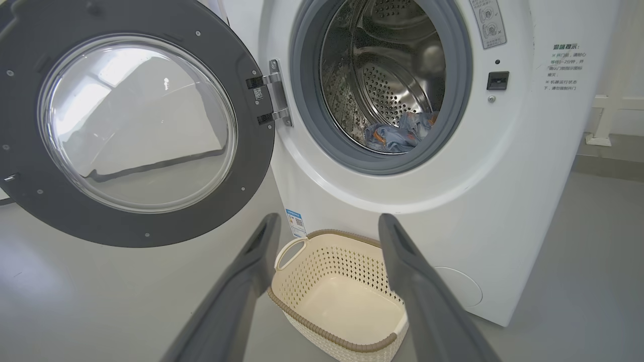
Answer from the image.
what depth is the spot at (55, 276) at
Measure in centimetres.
Approx. 79.9 centimetres
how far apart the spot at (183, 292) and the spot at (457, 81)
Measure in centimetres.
Approx. 78.6 centimetres
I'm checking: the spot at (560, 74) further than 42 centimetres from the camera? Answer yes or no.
No
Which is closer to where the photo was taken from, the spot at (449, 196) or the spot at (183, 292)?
The spot at (449, 196)
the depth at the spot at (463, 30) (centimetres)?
Approx. 28.8 centimetres
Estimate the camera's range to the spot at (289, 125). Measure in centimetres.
Approx. 55.7 centimetres
